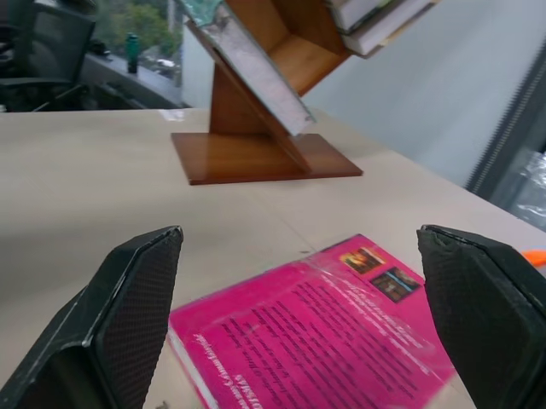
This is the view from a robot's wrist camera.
Question: Is pixel <264, 256> further away from the camera than pixel <73, 313>? Format: JSON
Answer: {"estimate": true}

Question: Estimate how far from the lens pixel <409, 367> is. Use centimeters. Format: JSON
Answer: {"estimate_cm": 24.0}

Question: Tell me how far it is between pixel <415, 392> and pixel <409, 367>. Use centimeters. Format: JSON
Answer: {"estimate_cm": 1.8}

Question: camera to pixel <430, 232> distance pls
Use centimeters. Format: JSON
Answer: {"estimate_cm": 9.4}

Question: From where this photo was taken, how far away is pixel <177, 113>? Use centimeters. Format: JSON
Answer: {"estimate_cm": 64.9}

Question: Pixel <514, 354> — depth? Use centimeters. Format: JSON
Answer: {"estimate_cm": 6.1}

Question: Is pixel <415, 392> less than 30 cm from the camera? Format: JSON
Answer: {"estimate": true}

